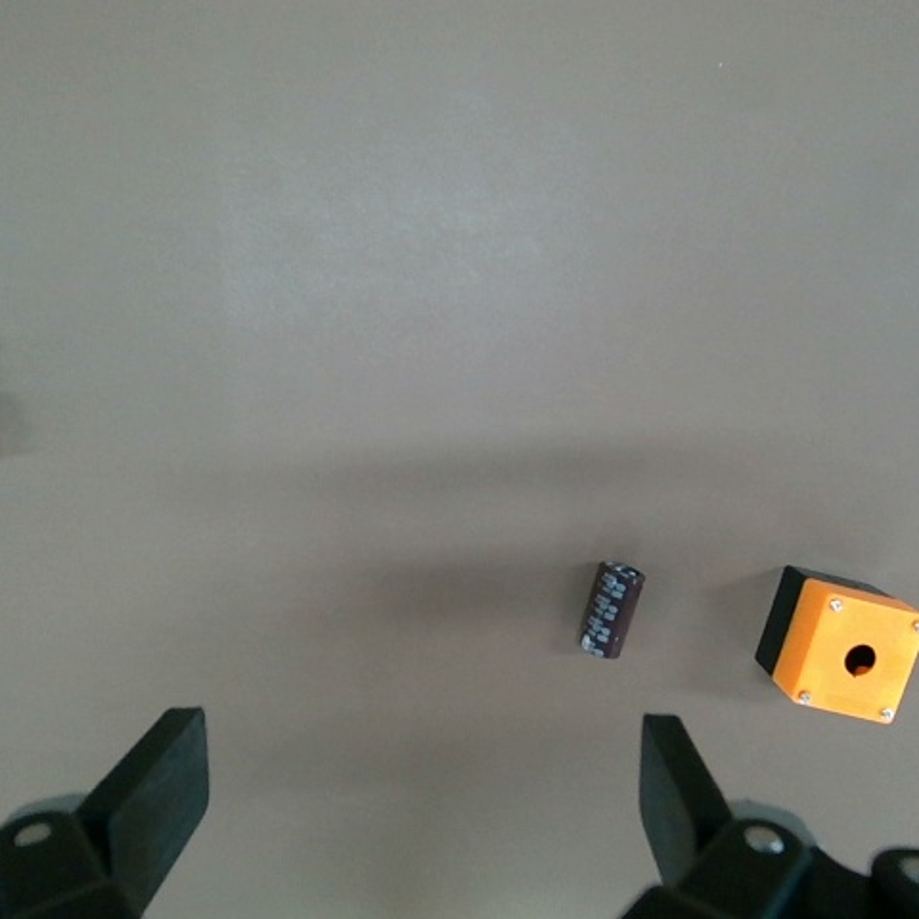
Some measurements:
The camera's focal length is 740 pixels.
### Check the length of the small dark cylinder at pixel 613,609. (Unit: cm) Leave out the unit.
6.8

### need width of the small dark cylinder at pixel 613,609
(Unit: cm) Leave out the unit.
3.3

### Can you tell how far the small dark cylinder at pixel 613,609 is from the camera? (Unit: cm) Leave out the unit.
51.1

